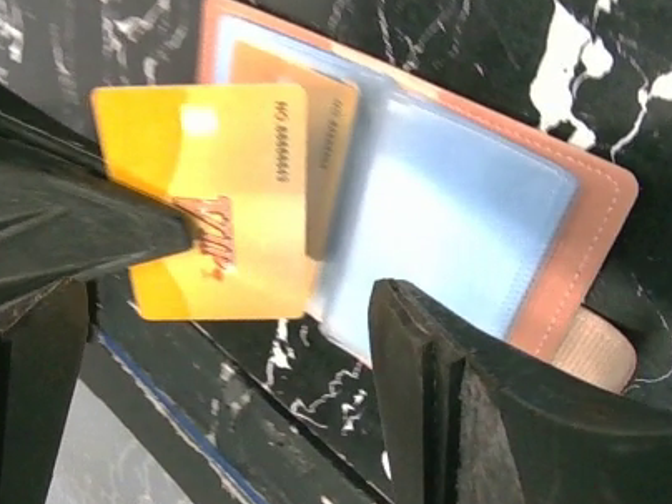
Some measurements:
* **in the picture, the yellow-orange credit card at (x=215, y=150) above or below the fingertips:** Above.
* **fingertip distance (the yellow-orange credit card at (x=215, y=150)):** 42 mm.
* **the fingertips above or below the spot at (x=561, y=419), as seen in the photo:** Above.
